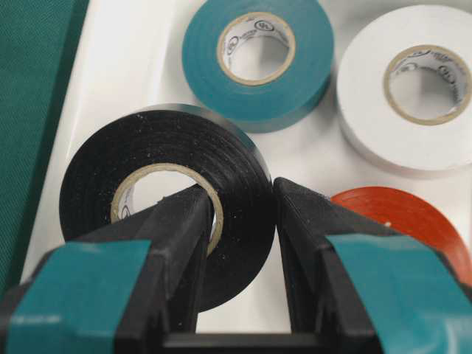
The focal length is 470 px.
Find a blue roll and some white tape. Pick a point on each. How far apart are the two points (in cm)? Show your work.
Blue roll: at (266, 105), depth ≈ 20.5 cm
White tape: at (415, 37), depth ≈ 20.1 cm
Offset across the image ≈ 7.0 cm
Depth offset = 20.5 − 20.1 = 0.4 cm
Distance = √(offset across the image² + depth offset²) = √(7.0² + 0.4²) = 7.0 cm
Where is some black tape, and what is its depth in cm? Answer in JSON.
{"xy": [163, 134], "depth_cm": 13.7}
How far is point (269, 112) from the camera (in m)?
0.20
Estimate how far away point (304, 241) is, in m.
0.11
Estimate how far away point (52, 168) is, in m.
0.19
